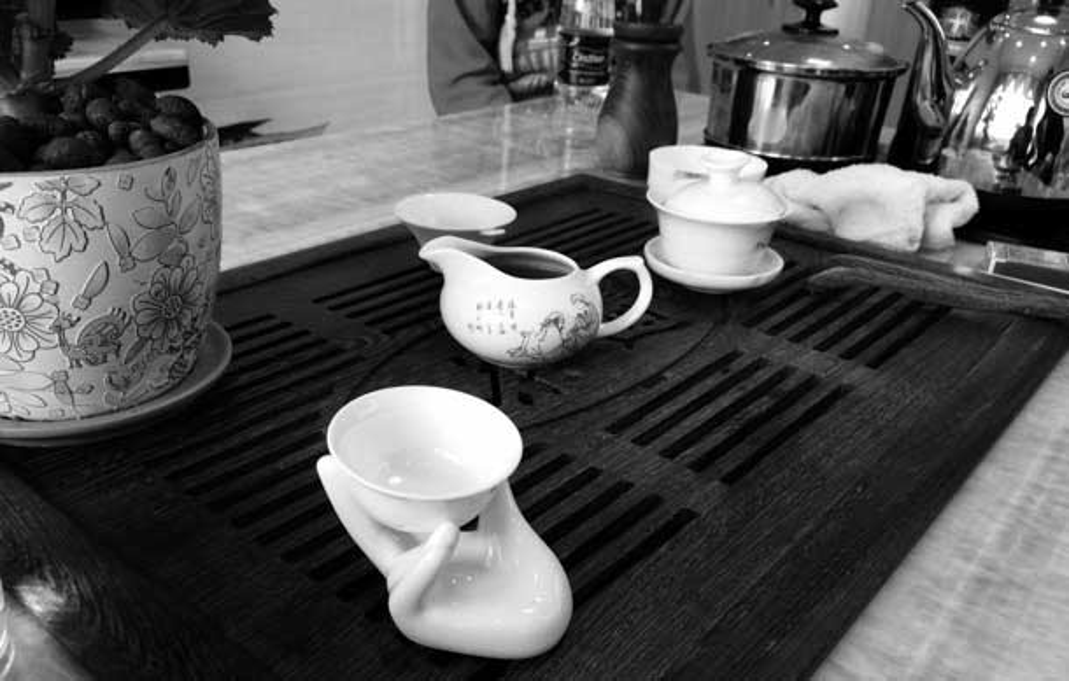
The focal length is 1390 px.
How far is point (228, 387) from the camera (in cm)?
68.9
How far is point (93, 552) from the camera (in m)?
0.57
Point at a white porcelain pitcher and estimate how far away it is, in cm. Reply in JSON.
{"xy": [526, 300], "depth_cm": 69.9}
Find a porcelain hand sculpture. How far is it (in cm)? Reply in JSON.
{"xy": [465, 576], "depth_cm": 55.6}
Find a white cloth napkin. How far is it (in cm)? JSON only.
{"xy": [878, 205], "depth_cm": 94.6}
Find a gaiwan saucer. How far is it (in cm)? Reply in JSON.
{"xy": [714, 280], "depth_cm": 80.9}
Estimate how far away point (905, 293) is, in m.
0.83
